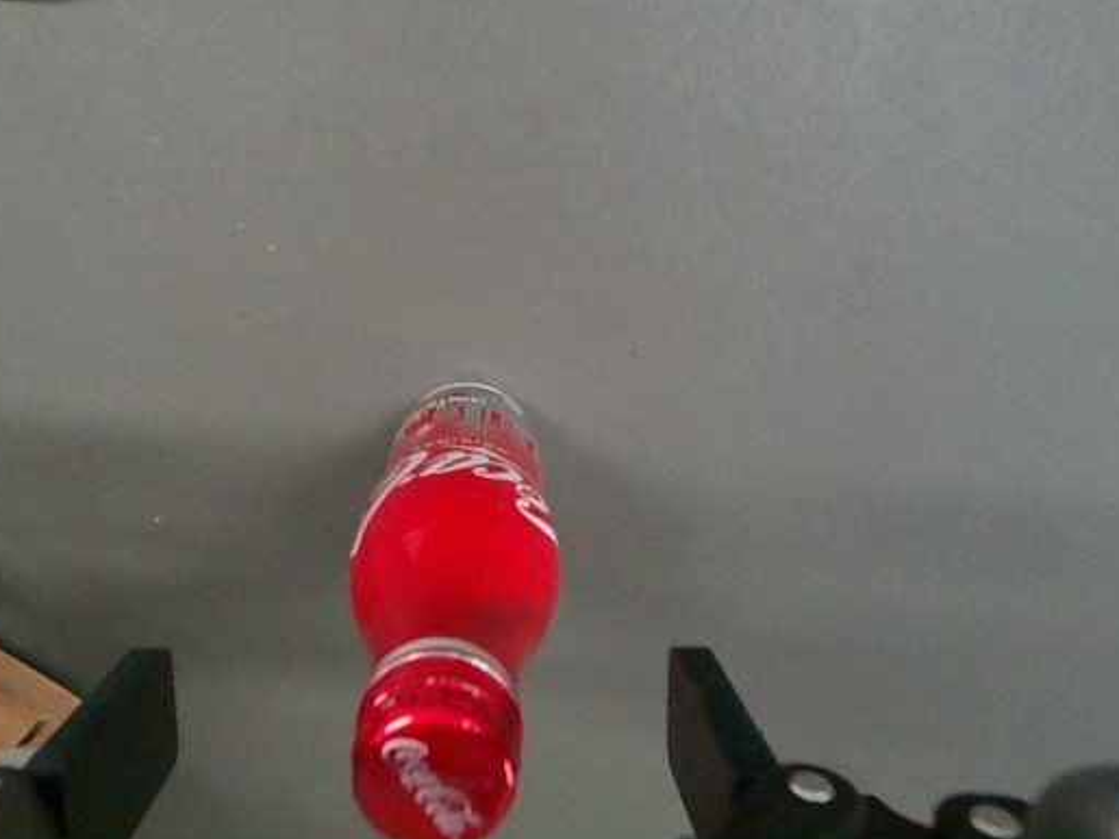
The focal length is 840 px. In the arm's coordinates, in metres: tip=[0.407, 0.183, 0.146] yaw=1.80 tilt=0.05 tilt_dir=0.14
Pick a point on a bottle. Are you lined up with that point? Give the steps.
Bottle: at (455, 572)
Where the gripper would land: (411, 664)
Offset right in the picture: about 0.008 m
Offset up in the picture: about 0.011 m
Picture right, in the arm's axes = (cos(yaw), sin(yaw)) = (cos(1.80), sin(1.80)) = (-0.227, 0.974)
Picture up, in the arm's axes = (-sin(yaw), cos(yaw)) = (-0.974, -0.227)
Move = offset right * picture right + offset up * picture up = 0.008 * (-0.227, 0.974) + 0.011 * (-0.974, -0.227) = (-0.013, 0.005) m
New position = tip + move = (0.407, 0.183) + (-0.013, 0.005) = (0.394, 0.188) m
Length of the move = sqrt((-0.013)^2 + 0.005^2) = 0.014 m
Lined up (within 0.02 m)? 0.014 < 0.02, so yes
